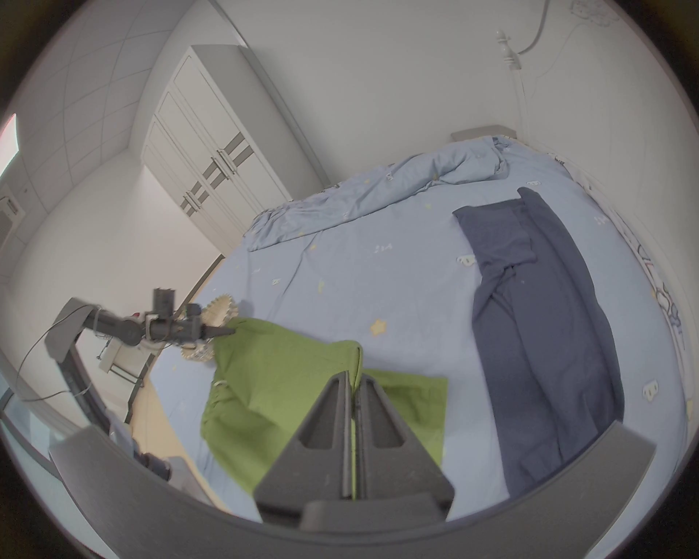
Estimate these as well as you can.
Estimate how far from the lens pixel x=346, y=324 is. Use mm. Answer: About 396 millimeters.
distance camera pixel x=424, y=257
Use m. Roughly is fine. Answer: About 0.42 meters.
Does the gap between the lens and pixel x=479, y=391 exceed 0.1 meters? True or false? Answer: True.
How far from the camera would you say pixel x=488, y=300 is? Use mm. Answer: About 282 millimeters.
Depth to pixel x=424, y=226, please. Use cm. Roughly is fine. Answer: About 50 centimeters.
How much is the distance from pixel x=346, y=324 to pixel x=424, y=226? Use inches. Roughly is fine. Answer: About 14 inches.
